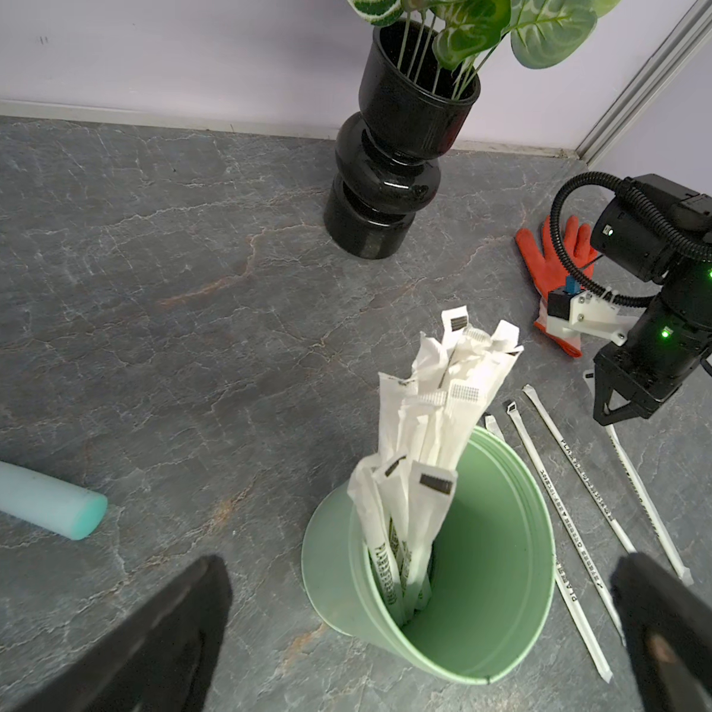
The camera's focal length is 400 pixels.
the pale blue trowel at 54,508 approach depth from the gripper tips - 0.105m
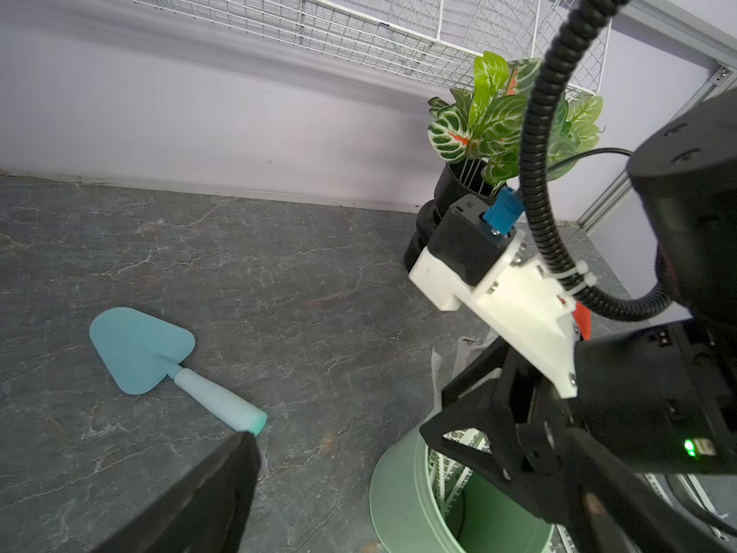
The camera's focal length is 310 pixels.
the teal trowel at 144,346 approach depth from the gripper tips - 0.199m
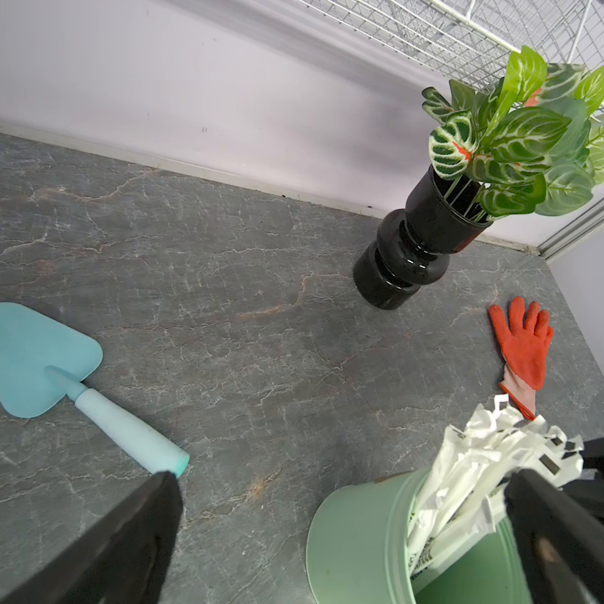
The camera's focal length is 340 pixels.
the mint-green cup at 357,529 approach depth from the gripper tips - 0.085m
